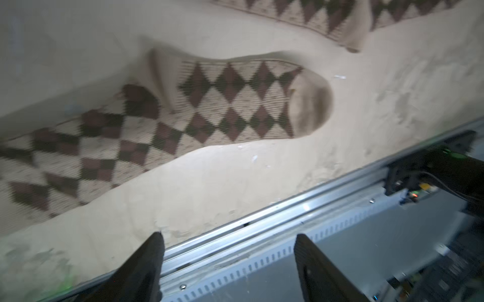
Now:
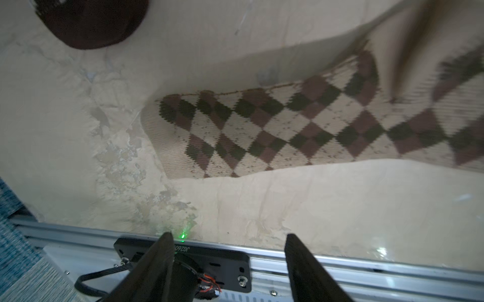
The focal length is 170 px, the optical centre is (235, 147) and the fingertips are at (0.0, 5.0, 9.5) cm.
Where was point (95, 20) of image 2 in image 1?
out of view
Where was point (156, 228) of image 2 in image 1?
[22, 296]
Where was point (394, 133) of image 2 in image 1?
[190, 131]
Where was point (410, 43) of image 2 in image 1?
[155, 76]
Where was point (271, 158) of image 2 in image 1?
[110, 176]
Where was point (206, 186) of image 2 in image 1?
[62, 224]
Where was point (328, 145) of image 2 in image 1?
[151, 152]
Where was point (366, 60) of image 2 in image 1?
[132, 90]
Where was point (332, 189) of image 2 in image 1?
[177, 182]
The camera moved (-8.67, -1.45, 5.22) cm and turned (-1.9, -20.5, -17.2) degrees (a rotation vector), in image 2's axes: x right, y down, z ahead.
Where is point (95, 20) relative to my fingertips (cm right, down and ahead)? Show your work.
Same point in image 1: out of view, so can't triangulate
Depth by eye ≈ 10.0 cm
Right of the camera ≈ -8.3 cm
Down from the camera ≈ -7.0 cm
From the fingertips = (right, down, depth) - fingertips = (-8.3, -7.0, 10.0) - (0.0, 5.0, 9.5) = (-8.3, -12.0, 0.5) cm
Between the fingers? no
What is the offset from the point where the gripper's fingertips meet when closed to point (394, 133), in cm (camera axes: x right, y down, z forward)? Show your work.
Same point in image 1: (190, 131)
Lens distortion: small
With the camera's turn undone = (190, 131) rotated by (1.9, 20.5, 17.2) degrees = (258, 122)
Disparity in x = 258 - 394 = -136 px
Pixels from centre = 258 - 235 = 23 px
Depth = (focal length * move right - pixels from centre * move ahead) / disparity = (170 * (-8.67) - 23 * 5.22) / (-136) = (-1473.9 - 120.06) / (-136) = -1593.96 / (-136) = 11.7 cm
Right of the camera ≈ 11.1 cm
Down from the camera ≈ -0.9 cm
From the fingertips = (right, down, depth) - fingertips = (11.1, -0.9, 11.7) - (0.0, 5.0, 9.5) = (11.1, -5.9, 2.2) cm
Between the fingers? no
